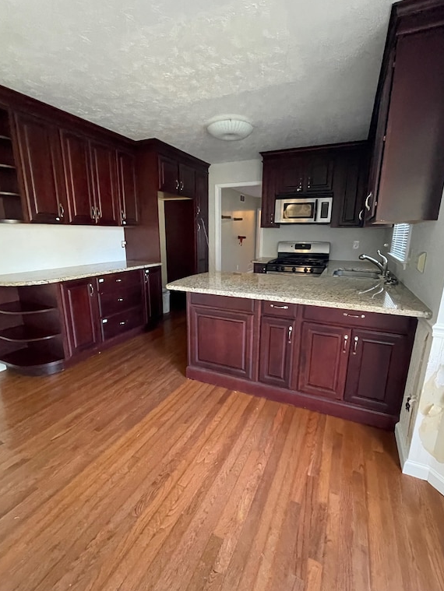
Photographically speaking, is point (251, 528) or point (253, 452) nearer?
point (251, 528)

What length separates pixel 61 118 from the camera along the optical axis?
2.78 m

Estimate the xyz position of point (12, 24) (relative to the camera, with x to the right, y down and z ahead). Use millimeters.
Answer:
(-1170, -1520, 1581)

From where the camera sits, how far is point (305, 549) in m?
1.20

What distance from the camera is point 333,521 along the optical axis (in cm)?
132

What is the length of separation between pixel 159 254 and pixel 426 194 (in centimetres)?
315

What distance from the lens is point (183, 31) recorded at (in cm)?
160

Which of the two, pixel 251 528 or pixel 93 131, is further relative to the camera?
pixel 93 131

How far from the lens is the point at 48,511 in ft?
4.56

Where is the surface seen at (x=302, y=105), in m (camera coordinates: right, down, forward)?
(0.74, -1.73, 2.50)

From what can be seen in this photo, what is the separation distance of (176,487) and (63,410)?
3.97 ft

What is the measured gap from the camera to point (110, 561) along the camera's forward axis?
1.17 metres

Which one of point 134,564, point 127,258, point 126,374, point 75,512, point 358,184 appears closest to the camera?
point 134,564

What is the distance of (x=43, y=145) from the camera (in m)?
2.69

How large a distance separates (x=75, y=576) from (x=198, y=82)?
2.99 m

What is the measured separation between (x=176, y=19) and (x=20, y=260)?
2606 millimetres

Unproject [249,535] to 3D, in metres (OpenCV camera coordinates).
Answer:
(0.13, 1.12, 1.27)

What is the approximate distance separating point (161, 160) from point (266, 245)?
6.58ft

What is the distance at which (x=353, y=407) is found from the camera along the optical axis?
2000 millimetres

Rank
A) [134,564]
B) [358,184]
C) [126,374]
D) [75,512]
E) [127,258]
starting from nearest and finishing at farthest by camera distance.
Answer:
[134,564] → [75,512] → [126,374] → [358,184] → [127,258]

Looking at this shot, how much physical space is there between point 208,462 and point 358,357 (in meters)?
1.22

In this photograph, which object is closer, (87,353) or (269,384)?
(269,384)

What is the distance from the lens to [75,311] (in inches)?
113
